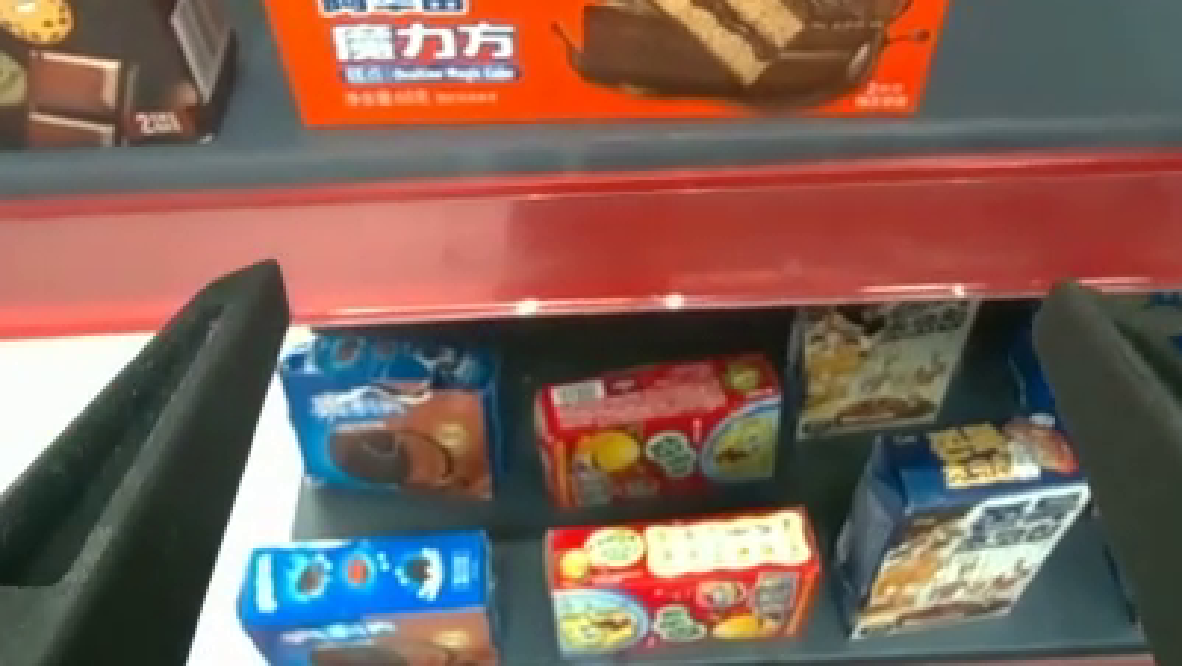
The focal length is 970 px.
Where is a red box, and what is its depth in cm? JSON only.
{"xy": [711, 579], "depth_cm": 54.2}
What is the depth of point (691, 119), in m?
0.27
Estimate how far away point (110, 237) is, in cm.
26.6
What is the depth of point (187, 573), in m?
0.10
